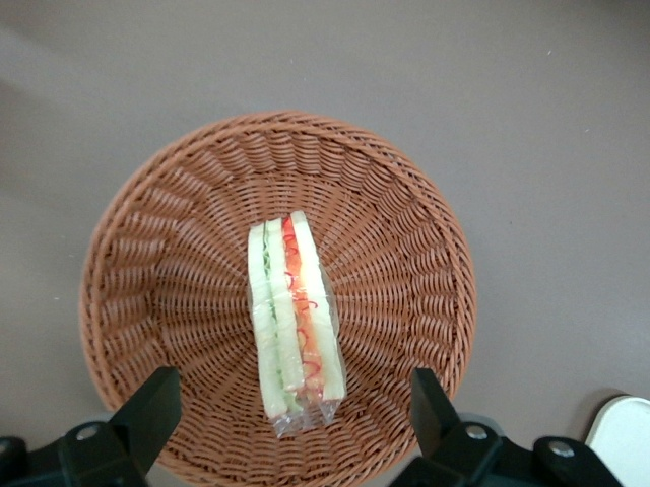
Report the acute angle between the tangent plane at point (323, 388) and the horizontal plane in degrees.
19

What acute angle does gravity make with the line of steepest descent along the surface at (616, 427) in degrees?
89

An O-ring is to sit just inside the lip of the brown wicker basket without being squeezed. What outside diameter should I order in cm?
26.4

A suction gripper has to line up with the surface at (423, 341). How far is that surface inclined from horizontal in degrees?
65

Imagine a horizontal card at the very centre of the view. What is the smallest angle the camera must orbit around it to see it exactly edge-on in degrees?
86

